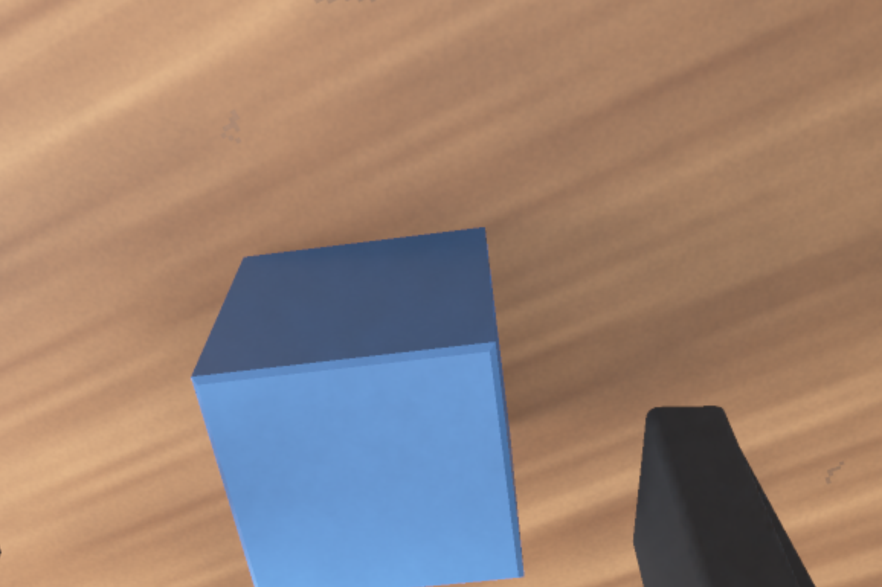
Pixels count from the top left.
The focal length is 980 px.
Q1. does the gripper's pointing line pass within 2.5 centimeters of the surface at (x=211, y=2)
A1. Nope.

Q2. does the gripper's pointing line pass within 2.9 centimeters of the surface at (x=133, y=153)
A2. Nope.

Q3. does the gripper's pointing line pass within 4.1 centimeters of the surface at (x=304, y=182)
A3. Yep.

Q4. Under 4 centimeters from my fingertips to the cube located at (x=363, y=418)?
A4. Yep.

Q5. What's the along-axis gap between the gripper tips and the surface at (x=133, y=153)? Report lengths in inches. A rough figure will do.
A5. 1 inch.

